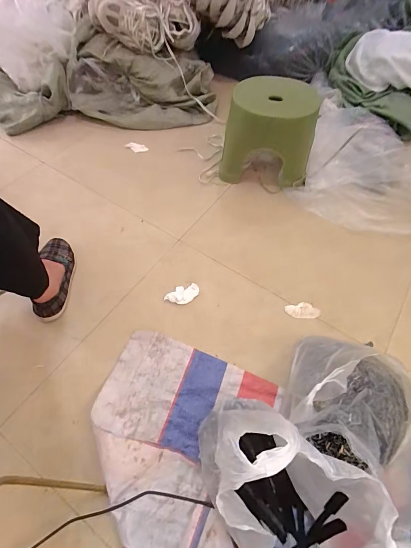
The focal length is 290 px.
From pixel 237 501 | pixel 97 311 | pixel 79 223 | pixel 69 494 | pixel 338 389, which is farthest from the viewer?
pixel 79 223

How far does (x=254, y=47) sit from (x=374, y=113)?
2.534ft

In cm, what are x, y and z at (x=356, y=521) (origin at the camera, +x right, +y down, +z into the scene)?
(22.8, 37.4, 44.3)

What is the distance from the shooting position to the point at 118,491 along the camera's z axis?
1.717 ft

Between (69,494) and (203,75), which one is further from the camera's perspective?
(203,75)

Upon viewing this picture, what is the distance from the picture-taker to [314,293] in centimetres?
75.8

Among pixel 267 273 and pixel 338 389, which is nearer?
pixel 338 389

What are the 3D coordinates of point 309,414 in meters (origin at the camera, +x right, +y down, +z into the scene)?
(0.155, 0.211, 0.440)

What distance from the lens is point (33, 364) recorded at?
2.190 ft

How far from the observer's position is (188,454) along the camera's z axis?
0.566 meters

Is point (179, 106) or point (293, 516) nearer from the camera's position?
point (293, 516)

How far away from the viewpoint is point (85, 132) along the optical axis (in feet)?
4.041

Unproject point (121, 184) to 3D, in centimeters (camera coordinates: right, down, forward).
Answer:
(-30.6, -32.9, 107.5)

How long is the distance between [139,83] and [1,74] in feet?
2.134

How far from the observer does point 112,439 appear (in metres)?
0.530

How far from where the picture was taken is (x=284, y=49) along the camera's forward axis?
48.55 inches

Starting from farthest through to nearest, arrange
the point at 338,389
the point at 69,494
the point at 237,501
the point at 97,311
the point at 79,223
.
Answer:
the point at 79,223
the point at 97,311
the point at 69,494
the point at 338,389
the point at 237,501

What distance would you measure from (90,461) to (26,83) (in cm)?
149.9

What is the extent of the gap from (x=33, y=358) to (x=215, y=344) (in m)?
0.418

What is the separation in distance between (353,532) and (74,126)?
1.515 meters

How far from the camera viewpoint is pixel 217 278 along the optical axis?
794 mm

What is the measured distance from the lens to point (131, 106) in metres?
1.276

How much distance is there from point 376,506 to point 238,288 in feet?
1.612
